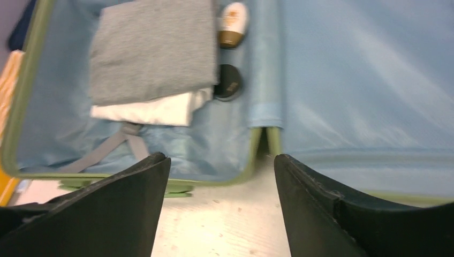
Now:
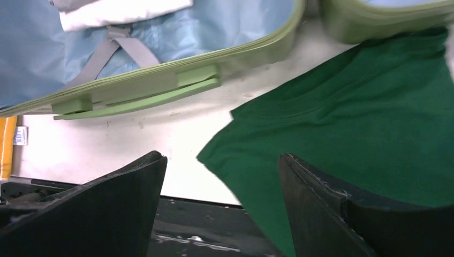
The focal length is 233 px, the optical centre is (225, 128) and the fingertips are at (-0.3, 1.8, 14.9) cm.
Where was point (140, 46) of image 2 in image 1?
[141, 146]
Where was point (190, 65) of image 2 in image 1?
[171, 182]
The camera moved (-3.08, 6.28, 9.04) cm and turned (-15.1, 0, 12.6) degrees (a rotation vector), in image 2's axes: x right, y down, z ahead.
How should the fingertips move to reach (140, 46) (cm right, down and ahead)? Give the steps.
Match in image 1: (141, 146)
Lens distortion: small
Corrected for the turn = (141, 146) rotated by (15.1, 0, -12.6) degrees = (140, 103)
Disparity in y = 103 - 46 = 57 px
Pixels from centre = 103 - 128 = -25 px
Depth = (focal length * move down - pixels from centre * move ahead) / disparity = (233 * 6.28 - (-25) * 9.04) / 57 = (1463.24 - (-226)) / 57 = 1689.24 / 57 = 29.6 cm
Right of the camera = (x - centre x) * depth / focal length = (140 - 225) * 29.6 / 233 = -10.8 cm
Down from the camera = (y - centre y) * depth / focal length = (46 - 128) * 29.6 / 233 = -10.4 cm
From the fingertips = (right, down, depth) - fingertips = (-10.8, -10.4, 29.6) - (-0.3, 1.8, 14.9) = (-10.5, -12.2, 14.7) cm
Is that point where the fingertips would close? no
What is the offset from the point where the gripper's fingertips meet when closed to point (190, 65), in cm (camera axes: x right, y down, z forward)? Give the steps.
Match in image 1: (171, 182)
Lens distortion: small
Corrected for the turn = (171, 182) rotated by (15.1, 0, -12.6) degrees = (179, 130)
Disparity in y = 130 - 65 = 65 px
Pixels from centre = 130 - 128 = 2 px
Depth = (focal length * move down - pixels from centre * move ahead) / disparity = (233 * 6.28 - 2 * 9.04) / 65 = (1463.24 - 18.08) / 65 = 1445.16 / 65 = 22.2 cm
Right of the camera = (x - centre x) * depth / focal length = (190 - 225) * 22.2 / 233 = -3.3 cm
Down from the camera = (y - centre y) * depth / focal length = (65 - 128) * 22.2 / 233 = -6.0 cm
From the fingertips = (right, down, depth) - fingertips = (-3.3, -6.0, 22.2) - (-0.3, 1.8, 14.9) = (-3.0, -7.8, 7.3) cm
Is that point where the fingertips would close? no
